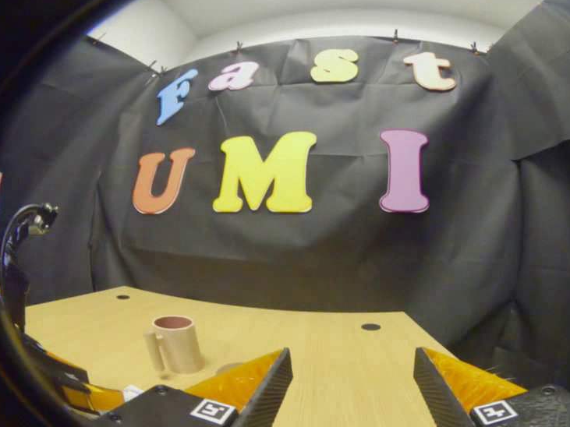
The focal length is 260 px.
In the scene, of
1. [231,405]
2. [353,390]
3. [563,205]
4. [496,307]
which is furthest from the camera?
[496,307]

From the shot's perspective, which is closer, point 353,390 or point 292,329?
point 353,390

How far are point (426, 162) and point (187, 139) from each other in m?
0.904

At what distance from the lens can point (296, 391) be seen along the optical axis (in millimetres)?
270

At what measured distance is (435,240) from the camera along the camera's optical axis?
0.608 m

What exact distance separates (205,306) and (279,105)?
0.829 metres

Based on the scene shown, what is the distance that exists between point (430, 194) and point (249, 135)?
651mm

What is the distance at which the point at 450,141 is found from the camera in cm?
64.2

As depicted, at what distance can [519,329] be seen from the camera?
402 mm

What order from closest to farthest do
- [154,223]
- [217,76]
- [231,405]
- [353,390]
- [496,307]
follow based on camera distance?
[231,405] → [353,390] → [496,307] → [154,223] → [217,76]

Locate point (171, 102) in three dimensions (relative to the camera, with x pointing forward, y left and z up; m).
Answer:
(1.098, 0.648, 0.662)

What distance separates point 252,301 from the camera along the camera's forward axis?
731mm

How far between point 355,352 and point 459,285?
0.411 m

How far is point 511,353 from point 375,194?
722mm

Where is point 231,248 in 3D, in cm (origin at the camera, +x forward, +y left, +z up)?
(76.9, 17.0, -12.0)

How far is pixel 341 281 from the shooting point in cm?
67.1

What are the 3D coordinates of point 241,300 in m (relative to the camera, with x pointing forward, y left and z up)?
(0.741, 0.150, -0.300)

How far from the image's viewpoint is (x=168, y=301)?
29.40 inches

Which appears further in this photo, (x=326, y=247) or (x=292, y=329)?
(x=326, y=247)

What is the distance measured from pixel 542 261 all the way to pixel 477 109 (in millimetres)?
652

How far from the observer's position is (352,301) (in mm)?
653

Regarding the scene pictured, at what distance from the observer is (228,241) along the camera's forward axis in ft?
2.552

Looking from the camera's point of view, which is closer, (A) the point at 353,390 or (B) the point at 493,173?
(A) the point at 353,390
